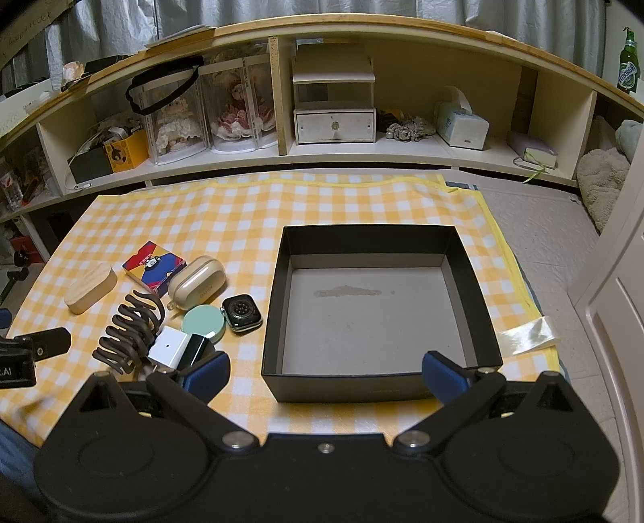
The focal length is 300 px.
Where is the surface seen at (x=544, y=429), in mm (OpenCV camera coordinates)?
(49, 34, 49)

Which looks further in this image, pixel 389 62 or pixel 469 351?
pixel 389 62

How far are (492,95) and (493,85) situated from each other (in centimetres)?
3.3

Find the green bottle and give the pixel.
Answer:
[627,60]

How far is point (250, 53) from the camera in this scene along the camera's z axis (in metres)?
0.472

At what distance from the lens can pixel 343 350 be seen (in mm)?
302

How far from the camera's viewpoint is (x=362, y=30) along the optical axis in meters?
0.379

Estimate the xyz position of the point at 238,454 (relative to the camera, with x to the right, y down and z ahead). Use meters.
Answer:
(-0.018, 0.035, 0.050)

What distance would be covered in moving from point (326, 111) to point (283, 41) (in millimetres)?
179

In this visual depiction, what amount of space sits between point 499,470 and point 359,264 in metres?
0.329

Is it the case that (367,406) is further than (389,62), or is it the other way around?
(389,62)

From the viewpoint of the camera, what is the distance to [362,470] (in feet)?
0.154

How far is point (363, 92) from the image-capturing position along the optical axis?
1.957ft

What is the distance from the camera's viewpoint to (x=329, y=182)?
0.491 m

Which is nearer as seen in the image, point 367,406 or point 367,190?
point 367,406

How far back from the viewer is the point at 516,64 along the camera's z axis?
545mm

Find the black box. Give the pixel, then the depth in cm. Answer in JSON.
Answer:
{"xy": [282, 322], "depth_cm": 31.0}

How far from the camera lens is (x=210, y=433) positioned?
0.182 ft

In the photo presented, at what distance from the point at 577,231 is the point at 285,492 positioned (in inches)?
26.19
